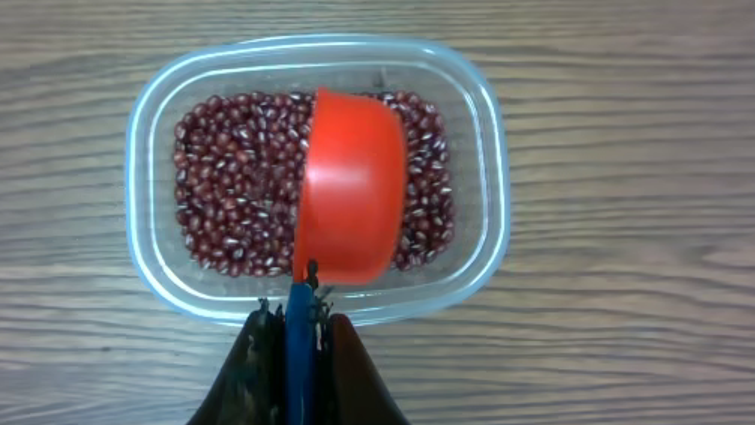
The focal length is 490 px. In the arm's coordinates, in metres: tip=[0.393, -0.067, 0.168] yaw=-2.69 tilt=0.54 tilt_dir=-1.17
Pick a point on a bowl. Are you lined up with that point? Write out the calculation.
Bowl: at (350, 63)
Going straight down, the gripper lands at: (306, 260)
Offset right in the picture ≈ 0.017 m
Offset up in the picture ≈ 0.091 m
Picture right, in the arm's axes = (cos(yaw), sin(yaw)) = (cos(-2.69), sin(-2.69)) = (-0.900, -0.436)
Picture up, in the arm's axes = (-sin(yaw), cos(yaw)) = (0.436, -0.900)
Move = offset right × picture right + offset up × picture up = 0.017 × (-0.900, -0.436) + 0.091 × (0.436, -0.900) = (0.024, -0.089) m
Target = tip + move = (0.393, -0.067) + (0.024, -0.089) = (0.417, -0.156) m
Length of the move = √(0.024² + (-0.089)²) = 0.092 m
Lined up (within 0.02 m)? 0.092 ≥ 0.02, so no
